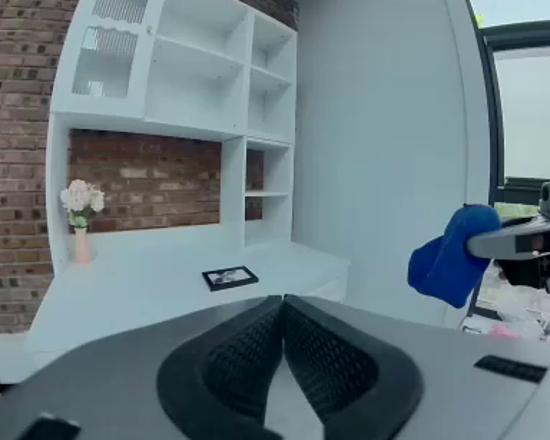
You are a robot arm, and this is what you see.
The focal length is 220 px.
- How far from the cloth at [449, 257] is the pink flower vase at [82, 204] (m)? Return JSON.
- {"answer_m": 0.90}
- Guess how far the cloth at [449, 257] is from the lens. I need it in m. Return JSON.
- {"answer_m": 0.22}
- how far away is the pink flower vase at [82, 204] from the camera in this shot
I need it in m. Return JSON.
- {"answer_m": 0.57}
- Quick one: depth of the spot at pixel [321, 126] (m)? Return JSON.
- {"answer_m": 1.23}
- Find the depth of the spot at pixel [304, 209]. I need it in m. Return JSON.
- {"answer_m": 1.41}
